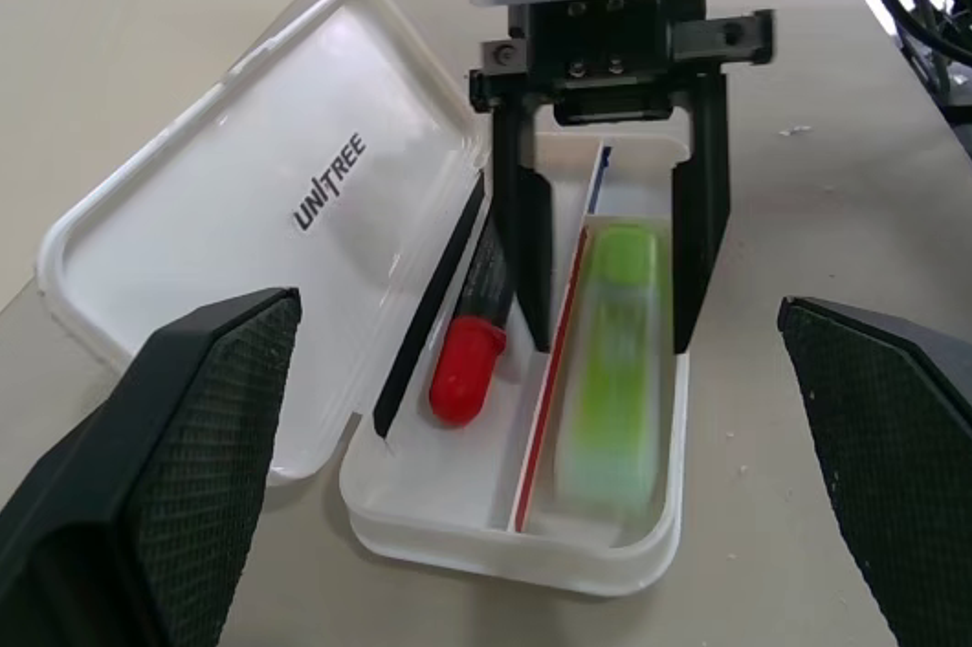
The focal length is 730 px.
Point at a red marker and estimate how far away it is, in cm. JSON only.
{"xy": [477, 339], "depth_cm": 22.3}
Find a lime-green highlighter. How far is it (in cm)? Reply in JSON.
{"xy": [607, 440], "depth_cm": 20.1}
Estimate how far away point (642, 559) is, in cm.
17.3
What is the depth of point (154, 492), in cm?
6.1
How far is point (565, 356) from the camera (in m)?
0.226
